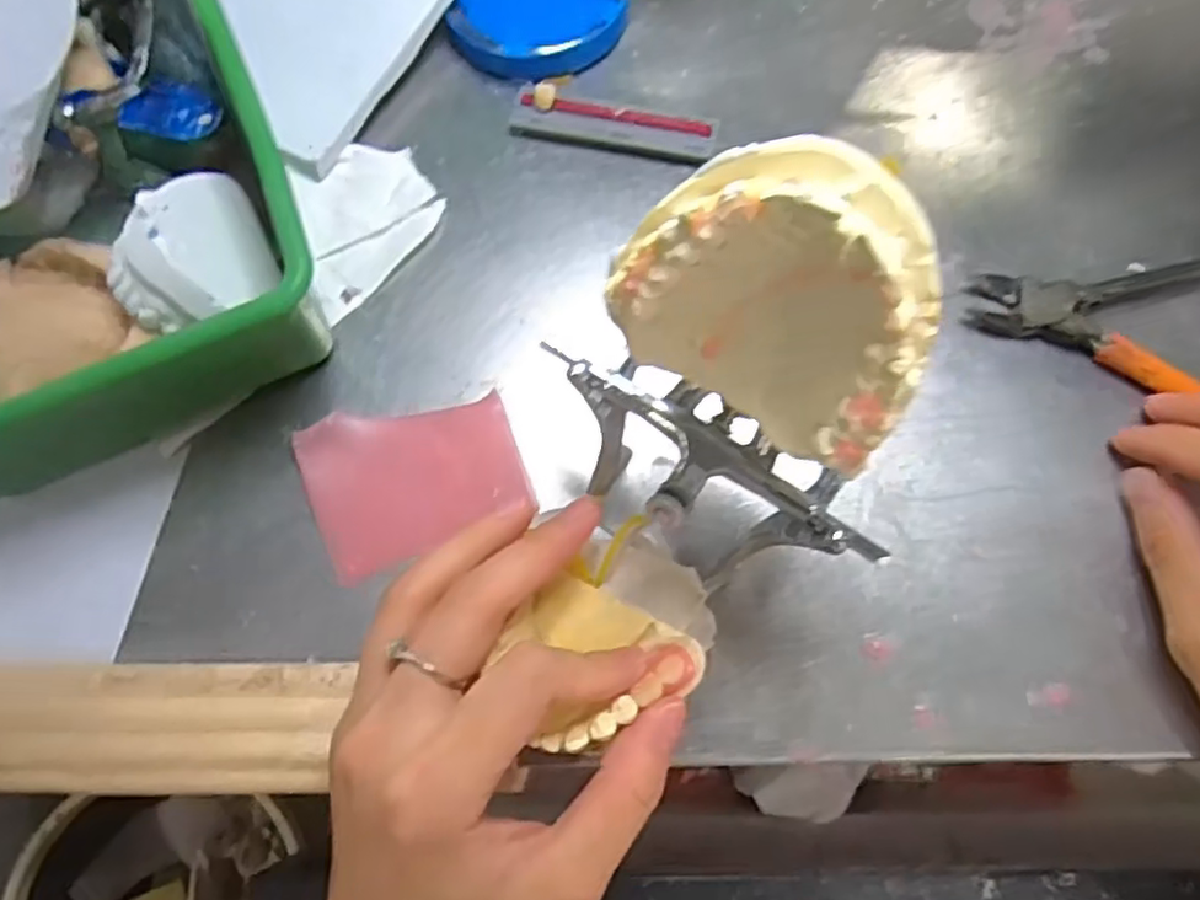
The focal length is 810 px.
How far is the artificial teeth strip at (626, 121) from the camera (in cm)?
32.6
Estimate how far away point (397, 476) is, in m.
0.282
